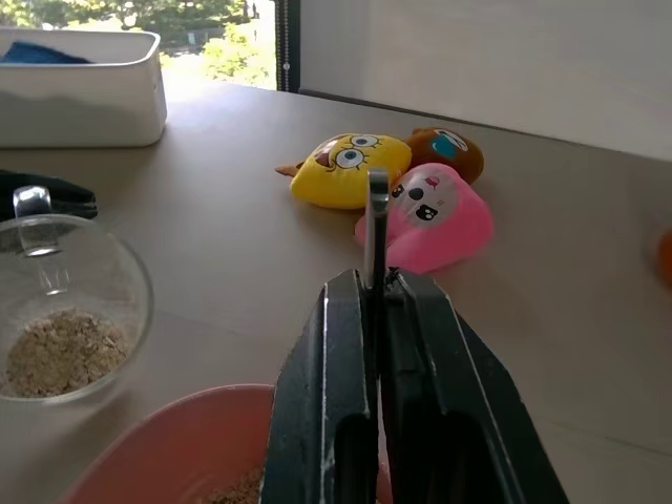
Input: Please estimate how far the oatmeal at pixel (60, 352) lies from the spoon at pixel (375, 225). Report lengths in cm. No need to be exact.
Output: 26 cm
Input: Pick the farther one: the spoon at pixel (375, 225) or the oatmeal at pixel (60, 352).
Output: the oatmeal
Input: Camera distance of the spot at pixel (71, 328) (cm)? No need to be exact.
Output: 26 cm
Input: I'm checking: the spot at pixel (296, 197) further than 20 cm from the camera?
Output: yep
